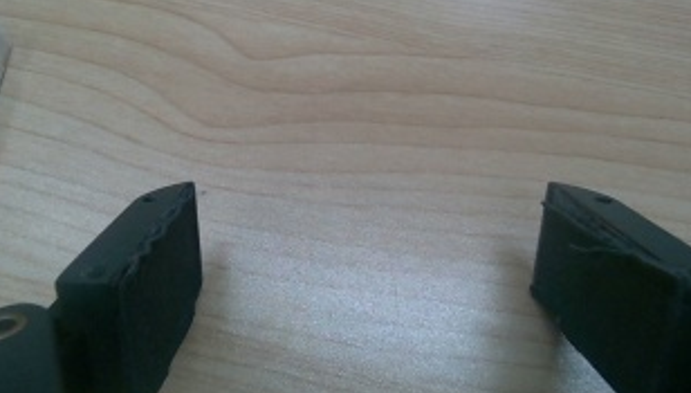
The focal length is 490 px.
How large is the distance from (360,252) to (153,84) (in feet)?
0.240

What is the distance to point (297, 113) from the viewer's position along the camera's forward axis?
127 millimetres

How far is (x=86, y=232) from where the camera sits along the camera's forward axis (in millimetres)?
109

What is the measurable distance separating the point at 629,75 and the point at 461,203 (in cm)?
6.6

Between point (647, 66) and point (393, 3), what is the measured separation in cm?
7.4

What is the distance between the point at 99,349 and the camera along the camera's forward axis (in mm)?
63

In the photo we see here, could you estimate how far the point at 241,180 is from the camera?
0.384 feet

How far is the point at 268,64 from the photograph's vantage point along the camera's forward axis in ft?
0.442

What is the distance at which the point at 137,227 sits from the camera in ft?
0.240

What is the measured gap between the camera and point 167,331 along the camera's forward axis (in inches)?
2.96

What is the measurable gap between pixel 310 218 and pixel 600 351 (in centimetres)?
6.2

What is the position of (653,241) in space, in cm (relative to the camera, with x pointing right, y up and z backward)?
(4.3, -0.6, -7.0)

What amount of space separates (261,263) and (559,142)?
0.263 feet

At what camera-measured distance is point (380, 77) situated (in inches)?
5.25

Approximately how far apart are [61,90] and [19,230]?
0.135 feet

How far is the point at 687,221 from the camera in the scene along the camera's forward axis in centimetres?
11.6

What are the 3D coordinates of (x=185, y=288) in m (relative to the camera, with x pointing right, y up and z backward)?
(-0.028, -0.016, -0.083)

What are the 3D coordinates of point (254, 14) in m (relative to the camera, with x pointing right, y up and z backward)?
(-0.027, 0.054, -0.144)

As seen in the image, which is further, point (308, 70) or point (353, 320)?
point (308, 70)
